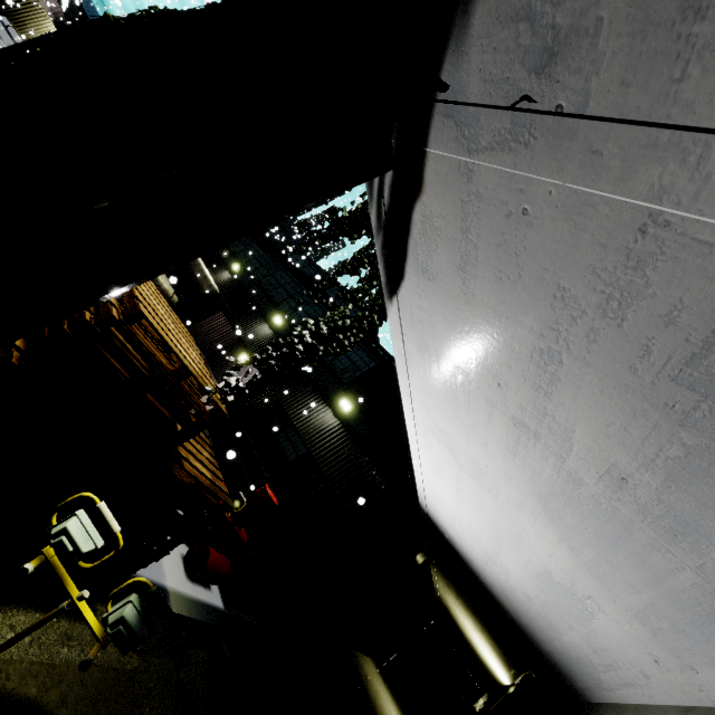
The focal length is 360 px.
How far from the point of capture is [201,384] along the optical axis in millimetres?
4285

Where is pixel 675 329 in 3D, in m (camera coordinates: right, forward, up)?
(1.42, 1.59, 0.13)

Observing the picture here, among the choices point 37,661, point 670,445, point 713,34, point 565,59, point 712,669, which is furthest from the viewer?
point 37,661

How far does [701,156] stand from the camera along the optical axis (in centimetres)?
123

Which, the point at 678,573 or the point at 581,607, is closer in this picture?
the point at 678,573

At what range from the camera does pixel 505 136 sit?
1.82m

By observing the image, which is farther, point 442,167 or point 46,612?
point 46,612

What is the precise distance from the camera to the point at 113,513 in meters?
4.81

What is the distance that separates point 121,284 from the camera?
7.14 feet

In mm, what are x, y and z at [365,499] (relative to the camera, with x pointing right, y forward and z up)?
(228, 9734, -3879)

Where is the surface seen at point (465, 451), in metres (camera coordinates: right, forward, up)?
(1.34, 4.43, -1.17)

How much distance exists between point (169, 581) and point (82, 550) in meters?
5.63

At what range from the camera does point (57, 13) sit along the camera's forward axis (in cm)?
5312

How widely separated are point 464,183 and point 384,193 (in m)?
0.97

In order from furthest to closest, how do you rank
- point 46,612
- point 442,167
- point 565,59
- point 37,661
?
1. point 46,612
2. point 37,661
3. point 442,167
4. point 565,59

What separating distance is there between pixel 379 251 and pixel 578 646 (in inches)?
215

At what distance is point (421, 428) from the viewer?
17.9 feet

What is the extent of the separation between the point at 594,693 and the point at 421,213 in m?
6.68

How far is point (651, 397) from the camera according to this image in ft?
6.12

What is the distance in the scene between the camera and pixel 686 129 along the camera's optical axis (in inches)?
48.3

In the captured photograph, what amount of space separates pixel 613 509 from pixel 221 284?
19.5 m

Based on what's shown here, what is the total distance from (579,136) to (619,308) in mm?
820

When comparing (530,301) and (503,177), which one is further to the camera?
(530,301)
